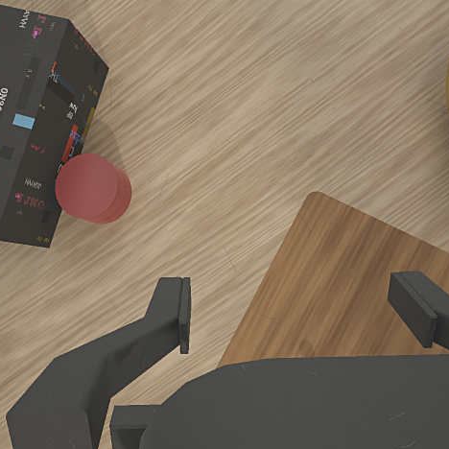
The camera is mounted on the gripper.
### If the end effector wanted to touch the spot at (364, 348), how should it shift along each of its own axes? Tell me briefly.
86 mm right, 122 mm down and 139 mm forward, gripper frame.

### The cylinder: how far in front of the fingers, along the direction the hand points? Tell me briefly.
Roughly 195 mm ahead of the tips.

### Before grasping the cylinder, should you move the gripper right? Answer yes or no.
No.

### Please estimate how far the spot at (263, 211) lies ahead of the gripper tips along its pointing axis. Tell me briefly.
Roughly 196 mm.

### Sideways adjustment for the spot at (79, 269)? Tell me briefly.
Close to 131 mm left.

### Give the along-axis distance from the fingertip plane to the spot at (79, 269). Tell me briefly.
200 mm or so.

